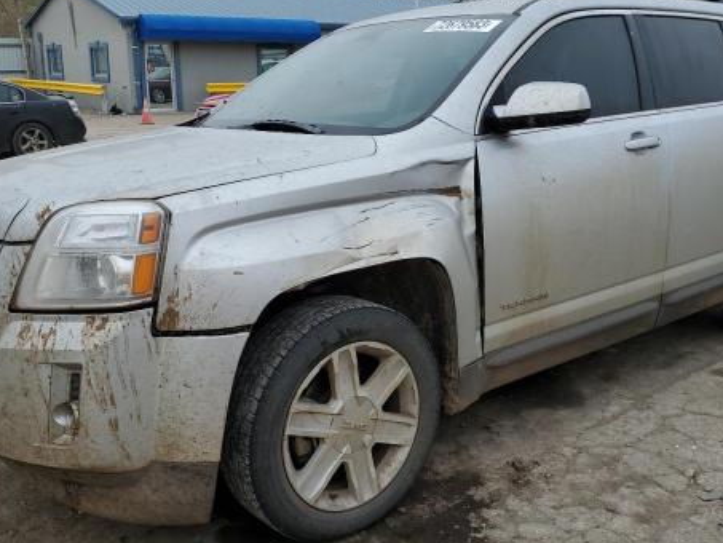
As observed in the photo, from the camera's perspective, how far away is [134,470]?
2295 millimetres

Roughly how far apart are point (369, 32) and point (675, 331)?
2568 mm

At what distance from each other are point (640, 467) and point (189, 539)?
1.73 metres

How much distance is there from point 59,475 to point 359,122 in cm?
159

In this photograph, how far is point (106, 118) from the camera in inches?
1031

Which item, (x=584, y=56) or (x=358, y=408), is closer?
(x=358, y=408)

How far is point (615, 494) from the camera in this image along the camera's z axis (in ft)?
9.73

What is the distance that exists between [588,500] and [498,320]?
2.37ft

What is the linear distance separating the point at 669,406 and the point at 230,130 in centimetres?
233

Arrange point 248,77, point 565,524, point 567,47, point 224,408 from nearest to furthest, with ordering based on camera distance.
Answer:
point 224,408
point 565,524
point 567,47
point 248,77

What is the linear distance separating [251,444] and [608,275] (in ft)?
5.84

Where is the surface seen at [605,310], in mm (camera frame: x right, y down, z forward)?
(1043, 167, 3446)

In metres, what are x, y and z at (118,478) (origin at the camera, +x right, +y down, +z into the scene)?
(-0.69, 0.59, 2.31)

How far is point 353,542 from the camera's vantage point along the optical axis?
271 cm

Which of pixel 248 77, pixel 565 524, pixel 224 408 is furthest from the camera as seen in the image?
pixel 248 77

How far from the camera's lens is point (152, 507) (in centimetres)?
239

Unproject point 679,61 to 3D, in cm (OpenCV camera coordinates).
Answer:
(151, -100, 382)

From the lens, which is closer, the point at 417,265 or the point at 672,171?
the point at 417,265

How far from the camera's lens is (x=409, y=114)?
296 centimetres

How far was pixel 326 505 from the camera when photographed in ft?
8.58

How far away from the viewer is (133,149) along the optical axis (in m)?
3.01

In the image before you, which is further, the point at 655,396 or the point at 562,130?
the point at 655,396

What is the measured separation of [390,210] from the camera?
2667 mm
